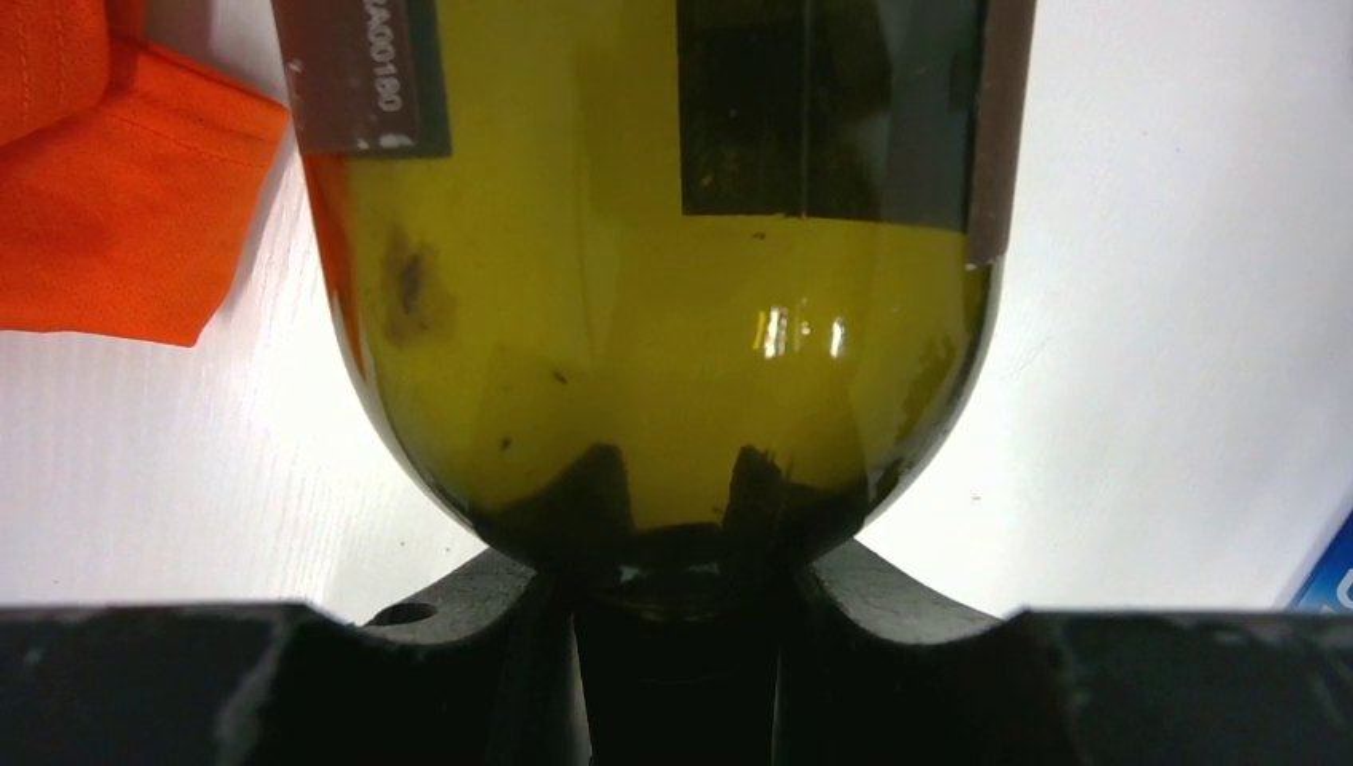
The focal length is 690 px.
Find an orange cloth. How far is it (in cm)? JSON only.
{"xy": [133, 179], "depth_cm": 17.9}
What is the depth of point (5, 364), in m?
0.212
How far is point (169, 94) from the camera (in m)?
0.175
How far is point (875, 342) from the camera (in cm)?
7.5
